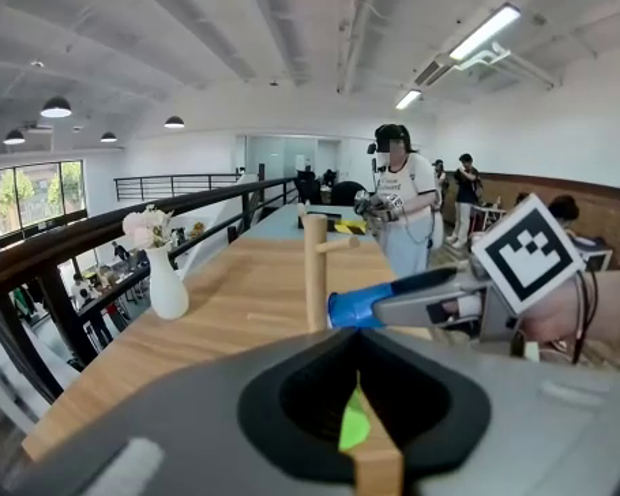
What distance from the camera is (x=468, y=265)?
0.185 m

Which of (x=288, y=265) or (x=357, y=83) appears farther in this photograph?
(x=357, y=83)

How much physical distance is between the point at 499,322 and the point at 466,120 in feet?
17.852

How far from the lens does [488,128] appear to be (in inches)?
104.47

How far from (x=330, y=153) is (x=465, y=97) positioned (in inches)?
154.69

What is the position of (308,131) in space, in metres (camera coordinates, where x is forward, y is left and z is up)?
(5.302, 0.136, 3.276)

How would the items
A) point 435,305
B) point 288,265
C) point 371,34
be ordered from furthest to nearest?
point 371,34, point 288,265, point 435,305

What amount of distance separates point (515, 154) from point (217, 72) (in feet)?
23.249

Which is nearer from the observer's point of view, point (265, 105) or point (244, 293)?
point (244, 293)

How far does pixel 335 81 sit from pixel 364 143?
1900mm

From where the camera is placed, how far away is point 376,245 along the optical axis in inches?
42.60

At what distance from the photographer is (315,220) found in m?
0.186

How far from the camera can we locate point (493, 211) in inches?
104.62

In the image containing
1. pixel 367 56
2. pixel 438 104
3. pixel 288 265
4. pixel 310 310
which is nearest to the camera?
pixel 310 310

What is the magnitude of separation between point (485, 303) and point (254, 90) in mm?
6884

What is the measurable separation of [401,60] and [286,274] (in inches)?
179.28

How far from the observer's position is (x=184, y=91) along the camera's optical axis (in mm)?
4998

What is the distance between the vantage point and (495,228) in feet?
0.363

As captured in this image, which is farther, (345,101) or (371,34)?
(345,101)

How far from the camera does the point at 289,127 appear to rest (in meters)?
5.330

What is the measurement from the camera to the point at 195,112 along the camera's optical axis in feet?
17.311

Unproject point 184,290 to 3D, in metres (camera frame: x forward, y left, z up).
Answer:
(0.570, 0.362, -0.127)

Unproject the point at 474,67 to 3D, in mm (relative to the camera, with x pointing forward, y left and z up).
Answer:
(1736, -2353, 2721)
